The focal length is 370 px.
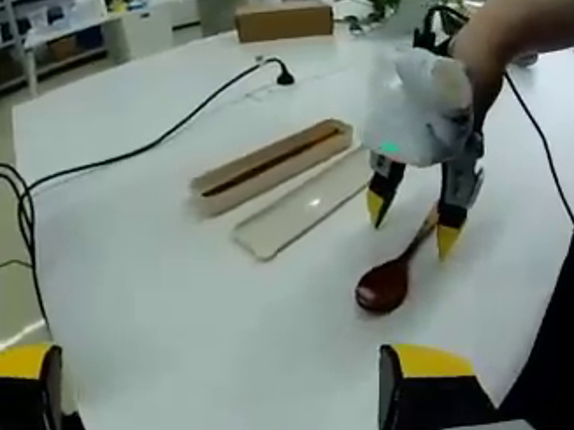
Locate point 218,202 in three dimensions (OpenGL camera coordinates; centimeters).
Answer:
(-7.6, 1.3, -40.8)

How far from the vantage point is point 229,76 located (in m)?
0.788

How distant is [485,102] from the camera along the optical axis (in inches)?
9.63

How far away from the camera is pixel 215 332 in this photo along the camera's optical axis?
29.5 centimetres

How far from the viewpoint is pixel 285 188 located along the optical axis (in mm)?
443

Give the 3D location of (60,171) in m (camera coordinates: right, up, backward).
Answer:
(-0.362, 0.065, -0.514)

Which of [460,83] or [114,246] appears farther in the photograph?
[114,246]

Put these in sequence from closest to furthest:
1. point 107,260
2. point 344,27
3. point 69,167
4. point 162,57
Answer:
point 107,260
point 69,167
point 162,57
point 344,27

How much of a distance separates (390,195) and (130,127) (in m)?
0.490

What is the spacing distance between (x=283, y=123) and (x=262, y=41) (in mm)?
585

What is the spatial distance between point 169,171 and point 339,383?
0.363m

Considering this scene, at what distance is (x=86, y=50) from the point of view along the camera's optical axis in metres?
3.929

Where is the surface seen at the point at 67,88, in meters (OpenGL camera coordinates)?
(-0.628, 0.360, -0.892)

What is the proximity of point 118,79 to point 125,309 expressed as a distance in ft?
2.537

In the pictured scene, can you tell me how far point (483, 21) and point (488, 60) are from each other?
31 mm

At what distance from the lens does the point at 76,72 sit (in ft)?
11.930

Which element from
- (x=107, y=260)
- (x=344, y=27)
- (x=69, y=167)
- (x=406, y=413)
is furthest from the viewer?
(x=344, y=27)

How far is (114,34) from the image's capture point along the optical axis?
2.729 m

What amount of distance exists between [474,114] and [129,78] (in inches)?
34.80

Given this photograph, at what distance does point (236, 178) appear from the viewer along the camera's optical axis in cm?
44.4

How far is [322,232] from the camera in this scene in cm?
38.2

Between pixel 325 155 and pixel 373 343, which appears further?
pixel 325 155

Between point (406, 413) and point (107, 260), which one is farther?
point (107, 260)
